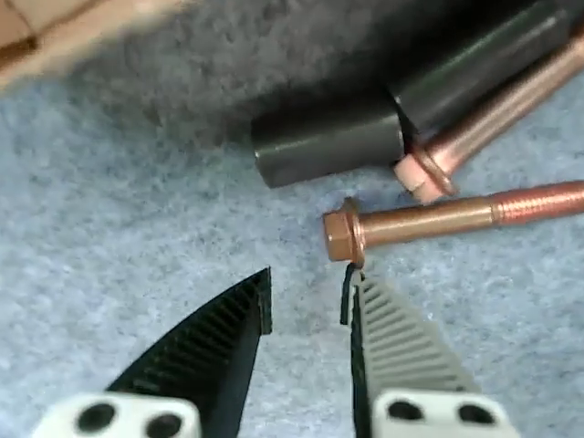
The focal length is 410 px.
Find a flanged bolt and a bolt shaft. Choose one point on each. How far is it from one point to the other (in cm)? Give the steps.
Flanged bolt: at (437, 219), depth ~ 10.5 cm
Bolt shaft: at (512, 106), depth ~ 8.6 cm
Difference across the image ~ 2.5 cm
Depth difference = 10.5 - 8.6 = 1.9 cm
Total distance = sqrt(difference across the image**2 + depth difference**2) = sqrt(2.5**2 + 1.9**2) = 3.1 cm
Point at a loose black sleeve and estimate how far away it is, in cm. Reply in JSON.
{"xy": [328, 146], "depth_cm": 9.1}
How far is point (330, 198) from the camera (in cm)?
11.4
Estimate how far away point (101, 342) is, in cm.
14.8
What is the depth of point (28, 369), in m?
0.16
